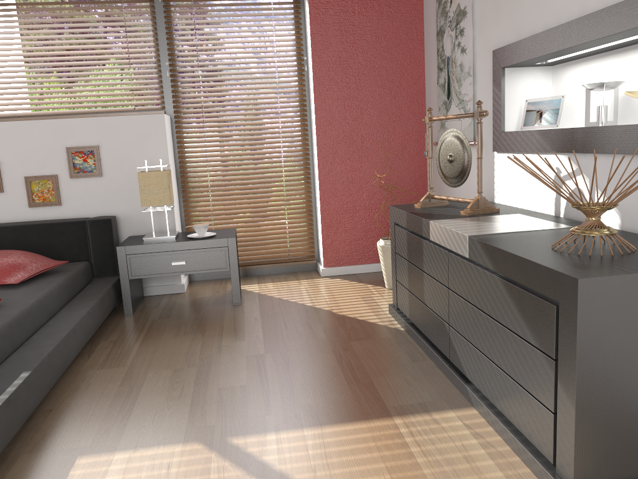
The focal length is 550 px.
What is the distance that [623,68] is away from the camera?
2.27 metres

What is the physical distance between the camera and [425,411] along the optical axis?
6.43 ft

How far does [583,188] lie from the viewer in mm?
2188

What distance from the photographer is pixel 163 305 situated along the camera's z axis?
3.51 meters

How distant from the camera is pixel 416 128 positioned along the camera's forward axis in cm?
395

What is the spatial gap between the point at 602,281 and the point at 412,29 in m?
2.95

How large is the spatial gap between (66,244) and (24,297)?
86 centimetres

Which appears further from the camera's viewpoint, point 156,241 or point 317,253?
point 317,253

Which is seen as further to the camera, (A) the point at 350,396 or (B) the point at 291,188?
(B) the point at 291,188

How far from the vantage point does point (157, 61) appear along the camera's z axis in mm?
3790

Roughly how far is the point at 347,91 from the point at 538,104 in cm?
150

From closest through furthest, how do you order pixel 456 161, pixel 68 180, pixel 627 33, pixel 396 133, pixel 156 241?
pixel 627 33, pixel 456 161, pixel 156 241, pixel 68 180, pixel 396 133

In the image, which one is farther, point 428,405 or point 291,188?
point 291,188

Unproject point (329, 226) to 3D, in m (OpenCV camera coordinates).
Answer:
(0.08, -0.10, 3.98)

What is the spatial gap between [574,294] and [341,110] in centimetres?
276

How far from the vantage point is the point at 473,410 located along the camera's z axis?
1.95 m

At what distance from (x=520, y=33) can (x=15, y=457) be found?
267cm

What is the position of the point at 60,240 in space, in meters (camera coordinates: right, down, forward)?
(-1.61, 0.01, 3.45)

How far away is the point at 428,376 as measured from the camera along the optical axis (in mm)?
2246

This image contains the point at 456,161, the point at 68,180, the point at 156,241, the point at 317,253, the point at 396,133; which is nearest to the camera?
the point at 456,161

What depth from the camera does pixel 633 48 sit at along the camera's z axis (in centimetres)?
220

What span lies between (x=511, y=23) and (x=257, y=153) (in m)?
1.96

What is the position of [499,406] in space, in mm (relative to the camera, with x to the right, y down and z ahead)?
(590, 547, 1808)
